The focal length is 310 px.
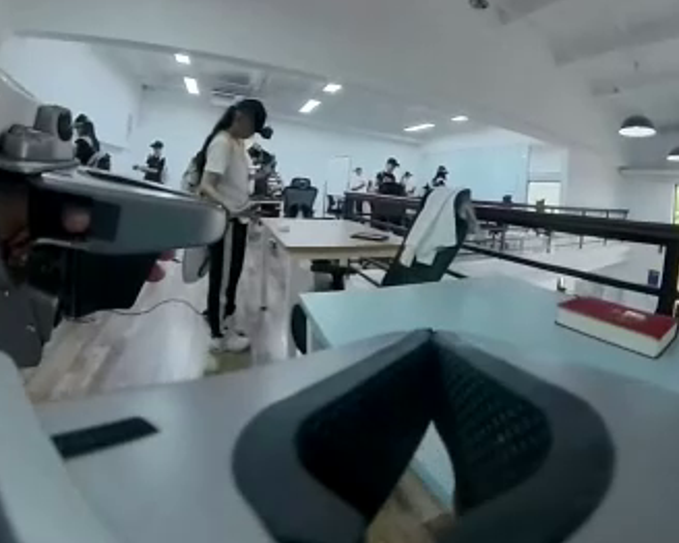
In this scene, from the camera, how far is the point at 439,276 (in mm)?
1387

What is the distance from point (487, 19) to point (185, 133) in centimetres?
541.8

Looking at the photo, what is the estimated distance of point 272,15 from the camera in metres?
2.531

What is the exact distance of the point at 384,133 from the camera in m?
5.188

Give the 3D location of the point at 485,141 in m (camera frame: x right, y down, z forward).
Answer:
(2.535, -2.254, 4.790)

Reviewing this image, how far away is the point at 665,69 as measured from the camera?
7.981ft

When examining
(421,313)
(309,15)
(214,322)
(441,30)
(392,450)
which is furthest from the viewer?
(441,30)

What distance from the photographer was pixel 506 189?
4.731 metres

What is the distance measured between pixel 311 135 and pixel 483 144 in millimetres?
3167

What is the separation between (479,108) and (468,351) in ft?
14.391

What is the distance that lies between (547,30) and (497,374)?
5.387 m

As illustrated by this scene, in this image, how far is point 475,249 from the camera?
5.515 feet

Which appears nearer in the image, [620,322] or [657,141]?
[620,322]

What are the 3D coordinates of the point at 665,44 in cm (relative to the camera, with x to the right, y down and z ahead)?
(442.4, -296.1, 198.9)

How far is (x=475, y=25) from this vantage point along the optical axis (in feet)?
9.962

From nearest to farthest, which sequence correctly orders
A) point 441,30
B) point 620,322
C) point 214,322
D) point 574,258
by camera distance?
point 620,322
point 214,322
point 441,30
point 574,258

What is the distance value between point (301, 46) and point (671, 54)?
5.328 meters

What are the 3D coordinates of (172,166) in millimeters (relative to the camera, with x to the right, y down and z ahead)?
(-3058, -1679, 5420)

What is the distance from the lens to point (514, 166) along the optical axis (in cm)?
471.0

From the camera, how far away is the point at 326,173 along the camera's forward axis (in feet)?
18.471

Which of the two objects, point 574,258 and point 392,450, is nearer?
point 392,450

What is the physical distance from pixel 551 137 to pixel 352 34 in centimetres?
367.8

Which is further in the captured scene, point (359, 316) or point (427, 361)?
point (359, 316)
